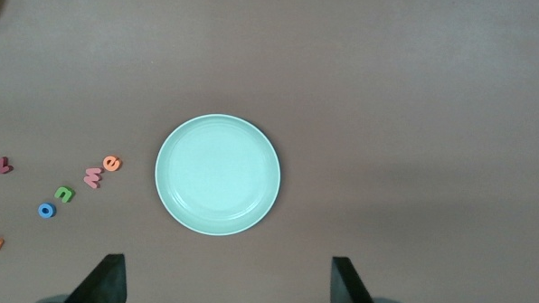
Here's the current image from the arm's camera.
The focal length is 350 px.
Measured left/right from the fingertips, the green plate at pixel (218,174) sits 1.8 inches left.
